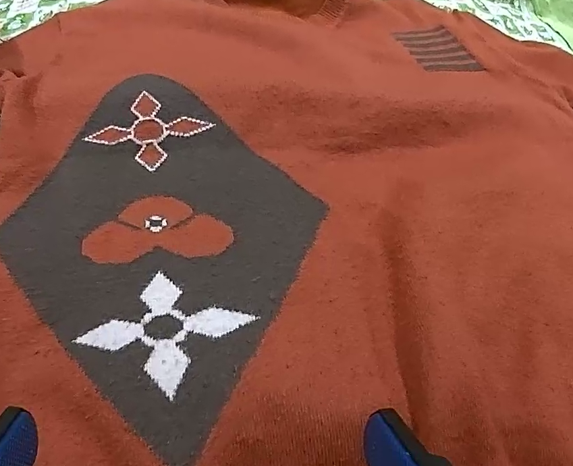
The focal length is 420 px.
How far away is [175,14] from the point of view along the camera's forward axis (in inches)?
13.93

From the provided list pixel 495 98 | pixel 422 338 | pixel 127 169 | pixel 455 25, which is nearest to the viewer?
pixel 422 338

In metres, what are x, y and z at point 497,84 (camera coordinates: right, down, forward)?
(0.197, -0.139, 0.330)

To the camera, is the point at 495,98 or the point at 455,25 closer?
the point at 495,98

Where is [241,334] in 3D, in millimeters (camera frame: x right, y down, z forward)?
(-17, 40, 162)

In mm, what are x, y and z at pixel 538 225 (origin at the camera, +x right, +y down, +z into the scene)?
(156, -10, 223)

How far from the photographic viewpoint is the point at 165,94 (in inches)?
9.85

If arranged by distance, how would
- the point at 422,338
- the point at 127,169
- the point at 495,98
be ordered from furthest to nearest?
the point at 495,98 > the point at 127,169 > the point at 422,338

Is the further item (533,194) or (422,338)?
(533,194)

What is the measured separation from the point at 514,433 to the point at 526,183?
0.538 feet

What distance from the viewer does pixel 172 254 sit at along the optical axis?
0.19 m

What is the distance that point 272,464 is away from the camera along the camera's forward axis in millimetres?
132

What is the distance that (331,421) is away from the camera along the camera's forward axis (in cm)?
14.5

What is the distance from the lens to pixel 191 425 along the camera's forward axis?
134 mm

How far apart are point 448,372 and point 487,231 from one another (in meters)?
0.09

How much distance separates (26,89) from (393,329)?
26.6cm

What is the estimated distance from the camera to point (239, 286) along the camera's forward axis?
17.9cm

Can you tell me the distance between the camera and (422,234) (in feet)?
0.69

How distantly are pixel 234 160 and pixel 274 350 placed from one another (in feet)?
0.39

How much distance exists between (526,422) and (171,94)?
0.27 metres

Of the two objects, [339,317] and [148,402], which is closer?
[148,402]

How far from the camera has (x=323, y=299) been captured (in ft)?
0.59

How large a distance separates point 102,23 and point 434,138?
12.27 inches
